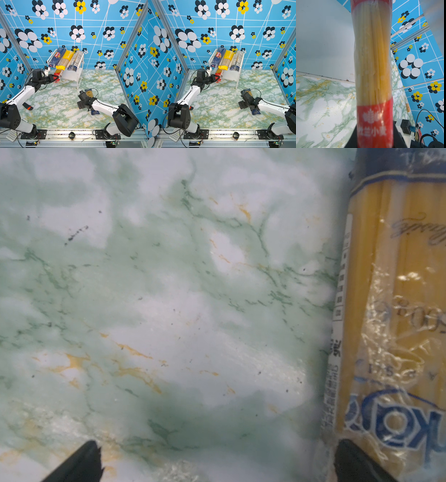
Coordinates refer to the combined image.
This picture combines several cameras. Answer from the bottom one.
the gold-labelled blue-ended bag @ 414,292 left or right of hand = Right
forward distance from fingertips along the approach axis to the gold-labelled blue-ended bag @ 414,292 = 4 centimeters
